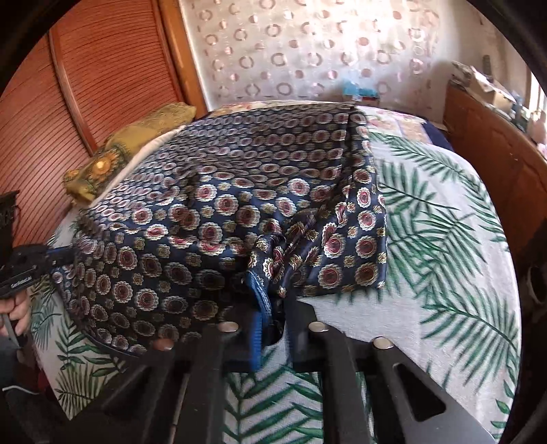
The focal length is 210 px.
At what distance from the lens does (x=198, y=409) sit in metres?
0.04

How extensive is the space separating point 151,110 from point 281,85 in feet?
4.23

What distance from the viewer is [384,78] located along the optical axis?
1.28 m

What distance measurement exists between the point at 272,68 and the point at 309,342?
2147mm

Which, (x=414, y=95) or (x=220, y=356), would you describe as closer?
(x=220, y=356)

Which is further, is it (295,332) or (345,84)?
(345,84)

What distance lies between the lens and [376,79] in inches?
52.09

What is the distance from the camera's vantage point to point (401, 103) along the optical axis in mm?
1384

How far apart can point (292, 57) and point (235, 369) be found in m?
2.10

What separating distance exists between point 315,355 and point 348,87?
1.99 m

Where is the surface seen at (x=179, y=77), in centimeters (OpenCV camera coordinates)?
(-58.8, -99.4, 98.7)

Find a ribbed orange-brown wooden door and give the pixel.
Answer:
(85,85)

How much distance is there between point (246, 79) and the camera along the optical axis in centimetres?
167.8

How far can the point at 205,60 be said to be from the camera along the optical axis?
1.58m

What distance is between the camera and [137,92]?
75.5 cm

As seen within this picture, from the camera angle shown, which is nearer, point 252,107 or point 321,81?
point 252,107

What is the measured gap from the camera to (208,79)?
1756 millimetres

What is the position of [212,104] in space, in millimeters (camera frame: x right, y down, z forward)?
(-672, -1442, 1998)
